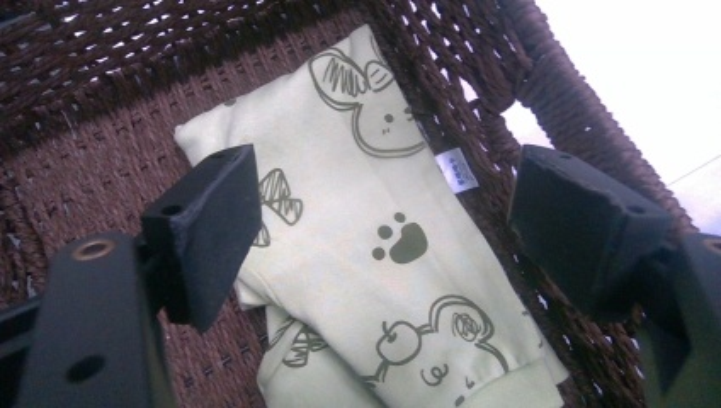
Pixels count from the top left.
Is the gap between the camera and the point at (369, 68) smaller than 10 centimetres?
No
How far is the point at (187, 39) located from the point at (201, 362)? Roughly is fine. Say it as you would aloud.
Twenty centimetres
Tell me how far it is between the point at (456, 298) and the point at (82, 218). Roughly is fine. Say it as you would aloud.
Twenty-one centimetres
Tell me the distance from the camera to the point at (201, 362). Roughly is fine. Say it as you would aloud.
Twenty centimetres
